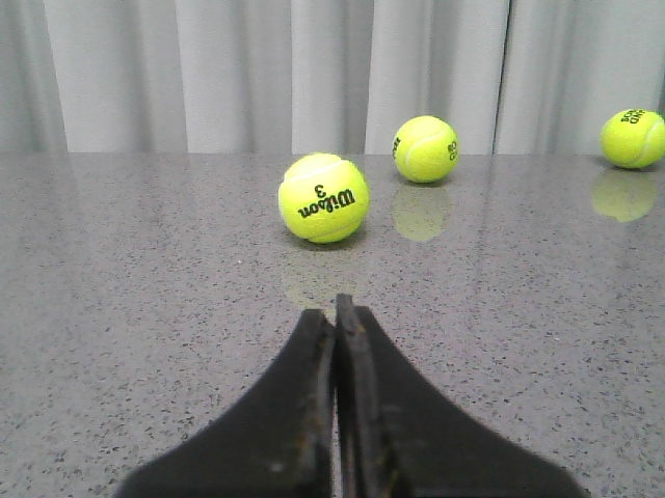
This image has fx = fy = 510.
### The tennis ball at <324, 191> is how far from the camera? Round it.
Depth: 37 centimetres.

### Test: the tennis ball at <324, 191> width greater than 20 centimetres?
No.

